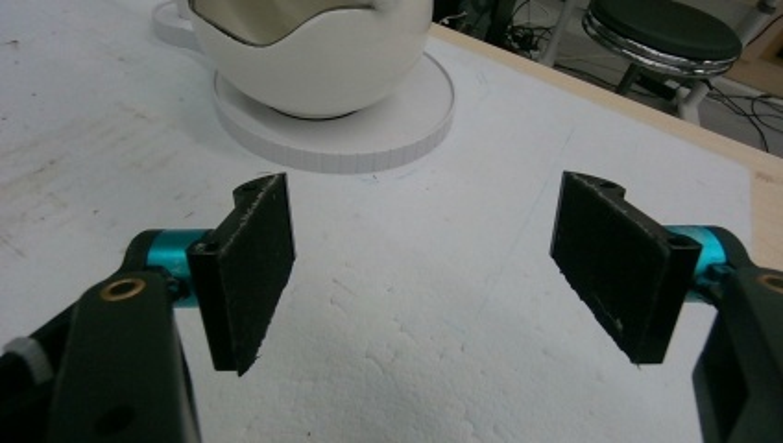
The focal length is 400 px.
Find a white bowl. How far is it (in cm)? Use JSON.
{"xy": [316, 56], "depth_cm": 18.8}
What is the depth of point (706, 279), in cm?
7.9
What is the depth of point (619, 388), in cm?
17.1
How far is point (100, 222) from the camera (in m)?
0.19
